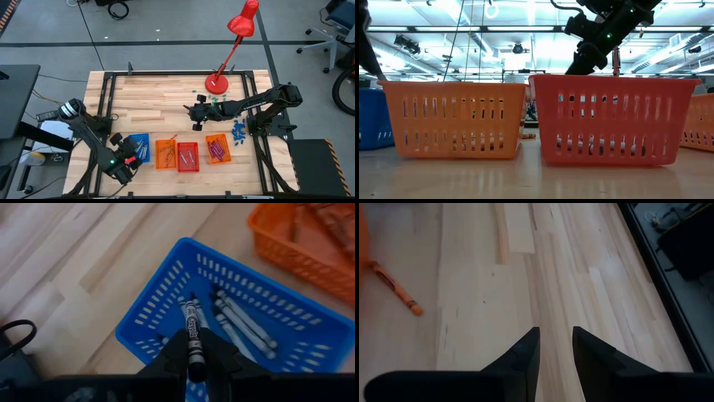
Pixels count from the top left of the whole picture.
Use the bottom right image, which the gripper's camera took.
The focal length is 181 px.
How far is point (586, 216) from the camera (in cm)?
38.3
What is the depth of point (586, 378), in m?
0.082
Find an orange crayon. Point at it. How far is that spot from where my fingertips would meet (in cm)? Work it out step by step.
Where the fingertips would meet: at (556, 333), depth ≈ 10.9 cm
Orange crayon: at (394, 287), depth ≈ 19.1 cm
Forward = object depth - fingertip depth = 19.1 - 10.9 = 8.2 cm
Right of the fingertips ≈ -16.4 cm
Down from the fingertips ≈ -3.5 cm
Total distance = √(forward² + right² + down²) = √(8.2² + (-16.4)² + (-3.5)²) = 18.7 cm
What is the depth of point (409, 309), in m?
0.192
